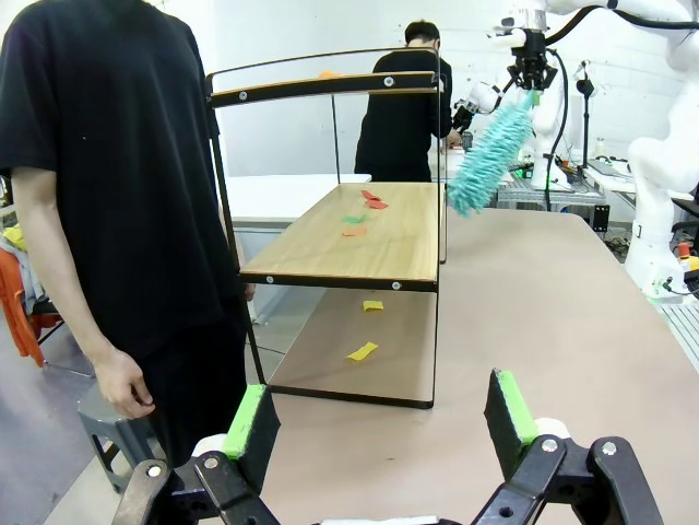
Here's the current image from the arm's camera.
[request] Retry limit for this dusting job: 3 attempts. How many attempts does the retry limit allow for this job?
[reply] 3 attempts
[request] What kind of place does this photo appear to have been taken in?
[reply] A robotics lab or workshop
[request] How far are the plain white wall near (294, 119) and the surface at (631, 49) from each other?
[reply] 3.11 m
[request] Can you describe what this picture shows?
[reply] Two people in black stand near a table holding a black-framed shelf with scraps of coloured paper on it, while a robot arm holds a fluffy teal duster beside it and two green-tipped gripper fingers show in the foreground.
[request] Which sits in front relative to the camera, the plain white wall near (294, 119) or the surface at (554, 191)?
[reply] The surface at (554, 191)
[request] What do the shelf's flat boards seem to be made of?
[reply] Light-coloured wood
